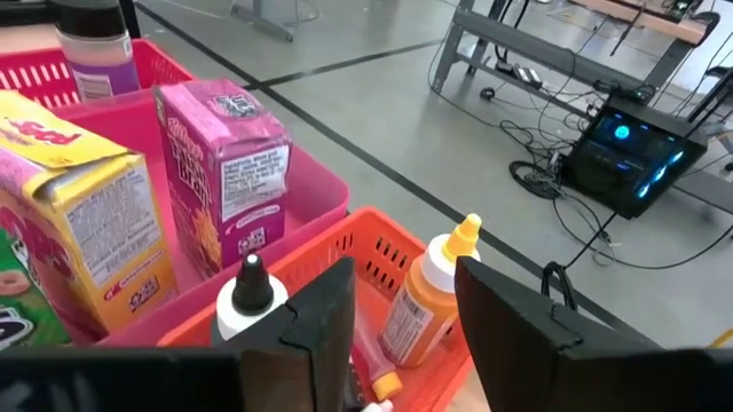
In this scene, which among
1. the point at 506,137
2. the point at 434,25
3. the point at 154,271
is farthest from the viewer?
the point at 434,25

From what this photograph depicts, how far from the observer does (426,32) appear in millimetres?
3552

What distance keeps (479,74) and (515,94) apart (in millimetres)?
353

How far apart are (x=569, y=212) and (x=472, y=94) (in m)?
1.233

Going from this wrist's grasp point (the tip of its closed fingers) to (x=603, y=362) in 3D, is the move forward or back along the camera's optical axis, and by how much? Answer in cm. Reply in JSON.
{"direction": "back", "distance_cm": 6.0}

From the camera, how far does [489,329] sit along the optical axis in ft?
0.271

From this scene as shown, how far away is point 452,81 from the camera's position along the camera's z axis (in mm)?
2800

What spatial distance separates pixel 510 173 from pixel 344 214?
1.948 meters

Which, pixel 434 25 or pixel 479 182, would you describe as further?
pixel 434 25

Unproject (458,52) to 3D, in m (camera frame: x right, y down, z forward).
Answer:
(0.628, -1.081, 2.562)

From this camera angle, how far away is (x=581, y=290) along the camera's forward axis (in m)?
1.475

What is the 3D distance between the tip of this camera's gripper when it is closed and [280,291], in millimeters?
60

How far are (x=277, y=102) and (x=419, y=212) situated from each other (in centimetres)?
105.4

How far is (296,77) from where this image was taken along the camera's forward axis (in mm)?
2354

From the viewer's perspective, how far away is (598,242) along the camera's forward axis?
1728 mm

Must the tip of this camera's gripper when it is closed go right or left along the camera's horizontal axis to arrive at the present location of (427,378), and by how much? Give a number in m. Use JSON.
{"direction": "right", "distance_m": 0.025}

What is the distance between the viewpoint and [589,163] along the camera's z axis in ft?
6.443

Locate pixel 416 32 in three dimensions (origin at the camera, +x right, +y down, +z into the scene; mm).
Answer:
(455, -1656, 3489)

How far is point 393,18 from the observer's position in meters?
3.640

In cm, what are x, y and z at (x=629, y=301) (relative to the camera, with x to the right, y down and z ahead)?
(105.6, 38.1, 148.2)

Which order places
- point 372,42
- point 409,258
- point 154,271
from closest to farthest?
point 154,271
point 409,258
point 372,42

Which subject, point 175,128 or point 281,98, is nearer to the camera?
point 175,128

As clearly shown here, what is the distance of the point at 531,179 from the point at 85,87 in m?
2.025

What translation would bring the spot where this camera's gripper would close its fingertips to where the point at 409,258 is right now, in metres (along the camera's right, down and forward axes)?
(0.016, 0.015, 0.134)

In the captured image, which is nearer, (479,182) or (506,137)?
(479,182)

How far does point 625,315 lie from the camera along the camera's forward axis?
142.6 cm

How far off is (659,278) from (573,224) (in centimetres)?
40.9
